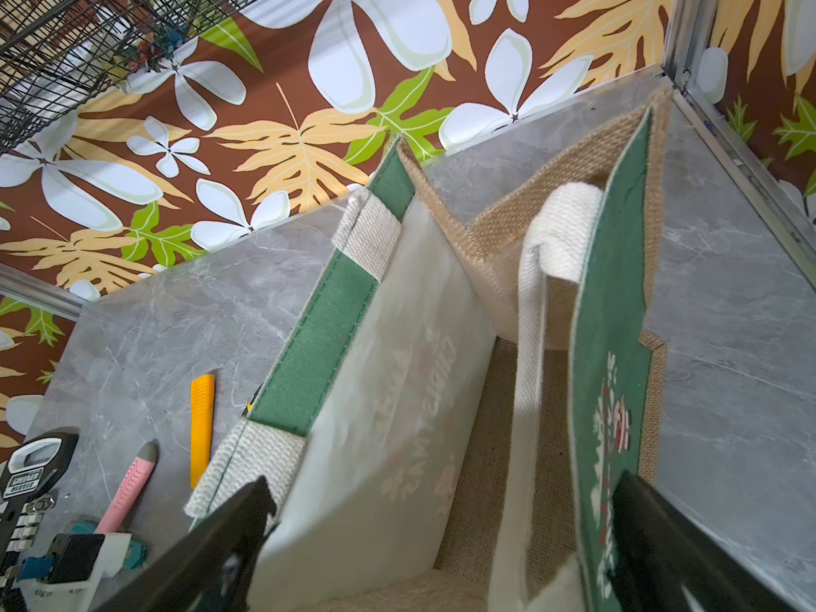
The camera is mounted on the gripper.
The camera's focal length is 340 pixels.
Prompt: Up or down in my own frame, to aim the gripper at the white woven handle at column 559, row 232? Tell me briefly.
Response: Move the gripper up.

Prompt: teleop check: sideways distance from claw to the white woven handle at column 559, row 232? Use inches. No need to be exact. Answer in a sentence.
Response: The lateral offset of the white woven handle at column 559, row 232 from the gripper fingertips is 2 inches right.

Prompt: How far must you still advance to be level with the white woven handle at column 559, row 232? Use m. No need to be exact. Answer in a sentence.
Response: Measured along the approach axis, the fingertips are short of the white woven handle at column 559, row 232 by 0.06 meters.

